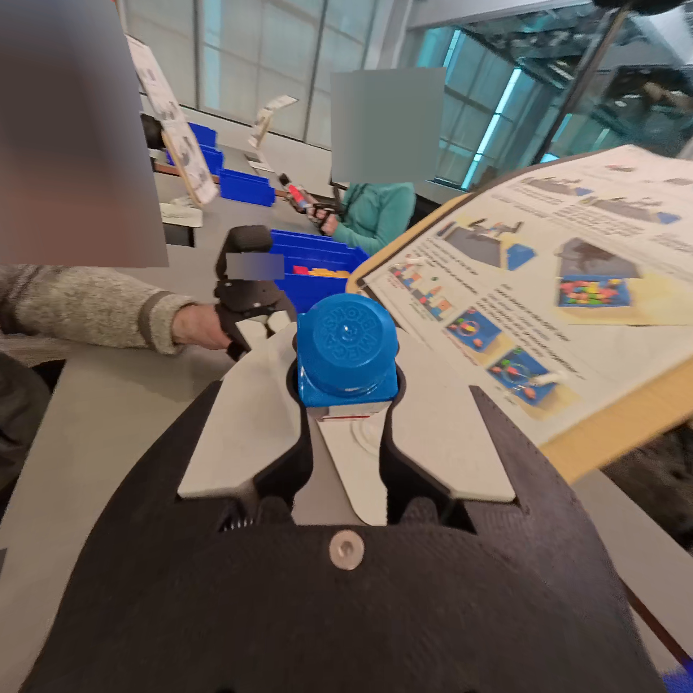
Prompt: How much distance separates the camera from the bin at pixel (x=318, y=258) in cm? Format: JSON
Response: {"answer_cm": 75.7}

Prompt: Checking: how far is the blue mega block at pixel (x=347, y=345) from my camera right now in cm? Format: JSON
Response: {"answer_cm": 8.0}

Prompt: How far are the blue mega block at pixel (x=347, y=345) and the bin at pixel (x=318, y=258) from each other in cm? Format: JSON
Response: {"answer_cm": 71.8}

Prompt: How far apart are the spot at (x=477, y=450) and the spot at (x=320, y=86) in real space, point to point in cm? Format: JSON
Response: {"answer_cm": 568.8}

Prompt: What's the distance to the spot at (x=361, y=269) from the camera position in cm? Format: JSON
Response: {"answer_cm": 42.0}

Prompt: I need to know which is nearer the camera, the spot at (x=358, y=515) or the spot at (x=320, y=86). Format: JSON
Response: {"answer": "spot at (x=358, y=515)"}

